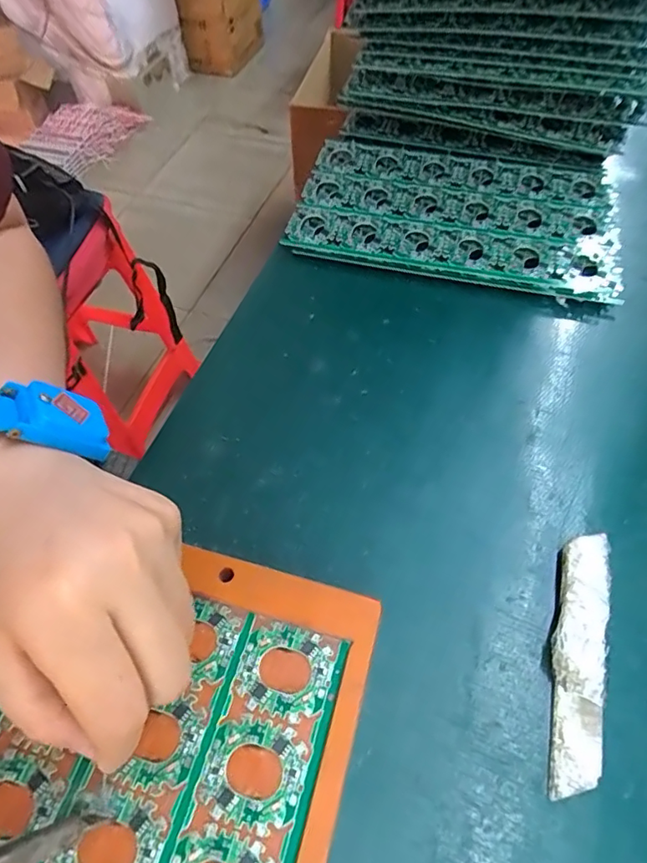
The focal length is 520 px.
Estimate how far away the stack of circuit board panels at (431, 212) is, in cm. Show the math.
Opposite edges: (298, 198), (618, 240)
Physical size: about 22.1 cm
Apparent size = sqrt((618 - 298)^2 + (240 - 198)^2) = 323 px
Distance = focal length * physical size / apparent size = 520 * 22.1 / 323 = 35.6 cm
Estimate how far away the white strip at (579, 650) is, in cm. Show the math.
Opposite edges: (584, 536), (572, 796)
Physical size: about 10.4 cm
Apparent size = sqrt((584 - 572)^2 + (796 - 536)^2) = 260 px
Distance = focal length * physical size / apparent size = 520 * 10.4 / 260 = 20.8 cm
